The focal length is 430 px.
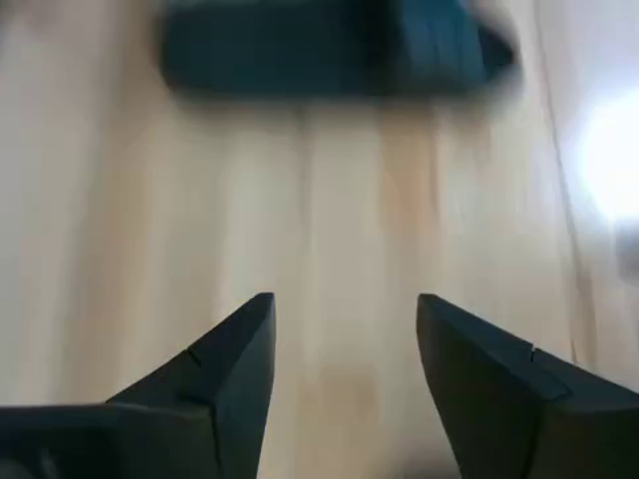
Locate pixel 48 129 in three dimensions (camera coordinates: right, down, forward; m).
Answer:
(-0.145, -0.059, 0.230)

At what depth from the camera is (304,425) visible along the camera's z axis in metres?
0.22

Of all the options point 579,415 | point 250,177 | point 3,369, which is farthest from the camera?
point 250,177

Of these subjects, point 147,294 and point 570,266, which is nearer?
point 147,294

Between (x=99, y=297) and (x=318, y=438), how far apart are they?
0.13 meters

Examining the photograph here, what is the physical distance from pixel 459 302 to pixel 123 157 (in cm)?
21.0

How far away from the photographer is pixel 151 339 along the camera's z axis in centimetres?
21.5

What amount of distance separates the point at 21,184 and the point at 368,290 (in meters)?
0.19

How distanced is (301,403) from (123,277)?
0.11m

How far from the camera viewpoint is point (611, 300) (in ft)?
0.94

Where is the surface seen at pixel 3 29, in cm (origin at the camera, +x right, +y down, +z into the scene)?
(-17.6, -11.7, 23.9)

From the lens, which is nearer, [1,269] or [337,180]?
[1,269]

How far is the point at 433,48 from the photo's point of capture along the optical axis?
0.788 ft

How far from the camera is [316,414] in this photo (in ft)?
0.74

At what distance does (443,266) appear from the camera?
0.26 metres

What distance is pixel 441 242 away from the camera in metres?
0.27

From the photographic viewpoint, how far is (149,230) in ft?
0.75

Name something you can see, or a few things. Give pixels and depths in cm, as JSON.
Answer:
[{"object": "dark slide", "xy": [325, 49], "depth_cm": 24.9}]
